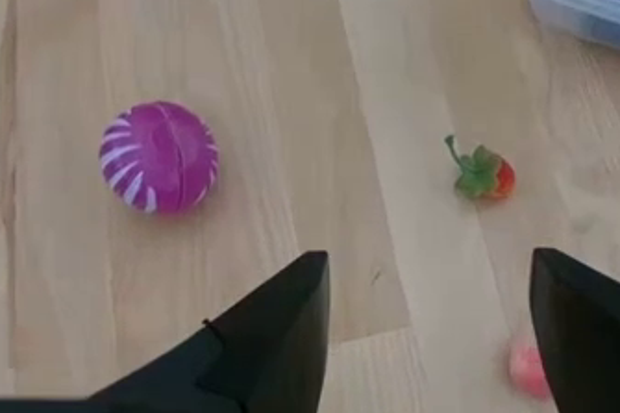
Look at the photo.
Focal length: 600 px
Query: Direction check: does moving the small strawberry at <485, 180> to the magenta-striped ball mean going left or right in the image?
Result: Left
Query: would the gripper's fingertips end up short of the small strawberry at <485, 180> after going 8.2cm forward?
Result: Yes
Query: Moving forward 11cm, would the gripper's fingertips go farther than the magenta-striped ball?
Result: No
